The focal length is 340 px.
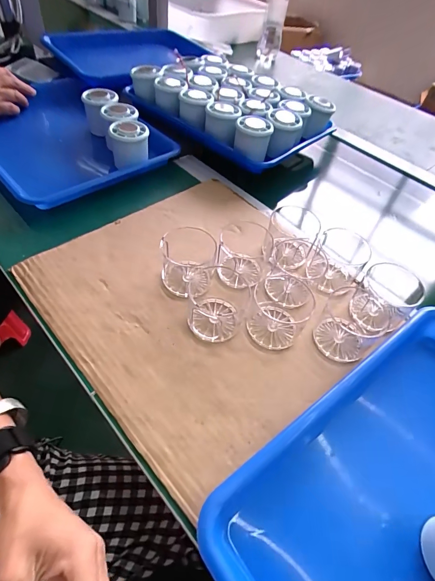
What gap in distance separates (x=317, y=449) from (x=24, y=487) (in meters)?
0.223

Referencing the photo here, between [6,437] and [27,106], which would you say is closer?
[6,437]

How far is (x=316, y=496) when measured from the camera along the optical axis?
25.2cm

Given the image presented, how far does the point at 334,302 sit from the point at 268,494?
0.711ft

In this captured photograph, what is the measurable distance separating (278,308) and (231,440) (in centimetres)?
15.5

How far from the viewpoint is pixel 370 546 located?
24.5 centimetres

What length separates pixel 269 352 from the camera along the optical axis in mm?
344

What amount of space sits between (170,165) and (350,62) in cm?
150.8

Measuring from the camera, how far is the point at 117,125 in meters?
0.484

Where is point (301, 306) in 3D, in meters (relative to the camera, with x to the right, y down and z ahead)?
(0.095, 0.018, 0.378)

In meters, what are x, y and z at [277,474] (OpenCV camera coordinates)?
(0.045, 0.138, 0.252)

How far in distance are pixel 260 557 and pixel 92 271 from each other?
308 mm

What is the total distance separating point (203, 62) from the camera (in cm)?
62.1

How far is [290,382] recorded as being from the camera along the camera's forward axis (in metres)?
0.325

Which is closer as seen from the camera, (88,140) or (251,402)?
(251,402)

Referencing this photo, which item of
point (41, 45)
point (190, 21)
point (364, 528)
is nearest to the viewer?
point (364, 528)

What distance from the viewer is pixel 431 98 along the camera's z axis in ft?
6.888

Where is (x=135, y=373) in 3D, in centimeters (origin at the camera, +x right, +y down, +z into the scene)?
(-7.7, 7.8, 31.5)

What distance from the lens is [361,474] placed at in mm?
269

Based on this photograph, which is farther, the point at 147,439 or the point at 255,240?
the point at 255,240

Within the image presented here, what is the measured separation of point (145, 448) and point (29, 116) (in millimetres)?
593

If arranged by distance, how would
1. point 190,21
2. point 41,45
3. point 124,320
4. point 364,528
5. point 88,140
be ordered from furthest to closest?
point 190,21 → point 41,45 → point 88,140 → point 124,320 → point 364,528

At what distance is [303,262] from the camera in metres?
0.419
